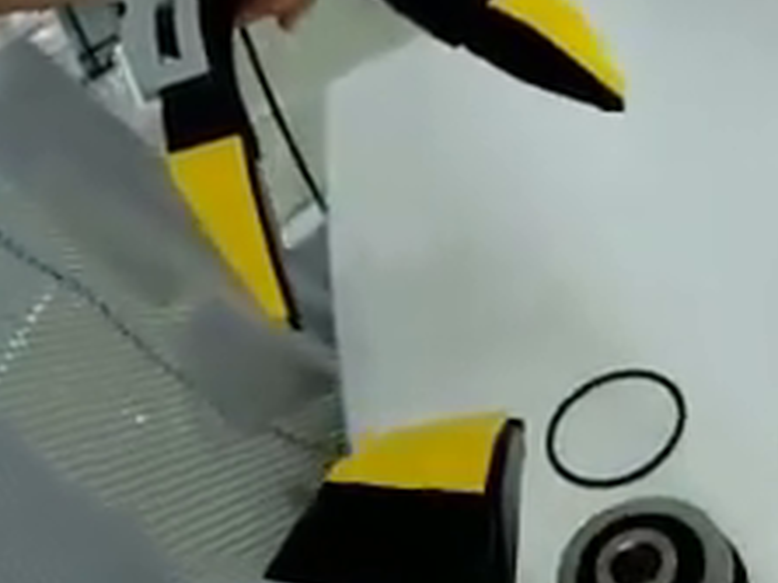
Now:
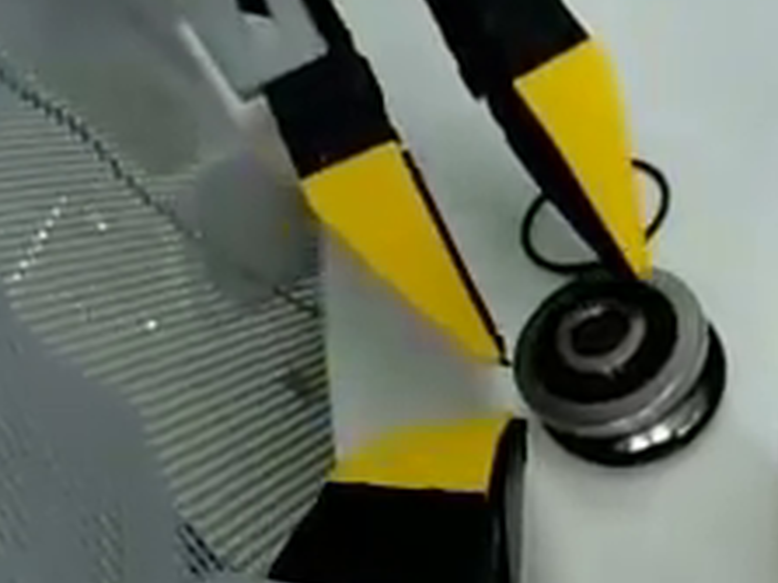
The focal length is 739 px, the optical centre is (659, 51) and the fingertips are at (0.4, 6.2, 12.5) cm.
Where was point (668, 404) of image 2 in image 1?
out of view
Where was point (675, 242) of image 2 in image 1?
[689, 455]
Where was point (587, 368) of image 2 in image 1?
out of view
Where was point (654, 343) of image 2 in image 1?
[685, 577]
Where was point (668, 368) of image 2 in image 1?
out of view
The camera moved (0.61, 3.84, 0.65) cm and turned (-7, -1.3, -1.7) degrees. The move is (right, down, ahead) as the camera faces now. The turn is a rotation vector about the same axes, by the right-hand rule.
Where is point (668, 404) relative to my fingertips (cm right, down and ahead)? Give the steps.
Match in image 1: out of view, so can't triangulate
Depth by eye ≈ 12.9 cm
Right of the camera ≈ 0.2 cm
Down from the camera ≈ 6.7 cm
Offset = (right, down, depth) - fingertips = (0.2, 6.7, 12.9) - (0.4, 6.2, 12.5) = (-0.2, 0.5, 0.4) cm
Between the fingers? yes
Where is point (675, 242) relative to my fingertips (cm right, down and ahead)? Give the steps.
Match in image 1: (689, 455)
Lens distortion: too large to triangulate
Depth by eye ≈ 18.4 cm
Right of the camera = (x - centre x) · depth / focal length = (675 - 659) · 18.4 / 739 = 0.4 cm
Down from the camera = (y - centre y) · depth / focal length = (242 - 51) · 18.4 / 739 = 4.8 cm
Offset = (right, down, depth) - fingertips = (0.4, 4.8, 18.4) - (0.4, 6.2, 12.5) = (0.0, -1.4, 5.9) cm
Between the fingers? no
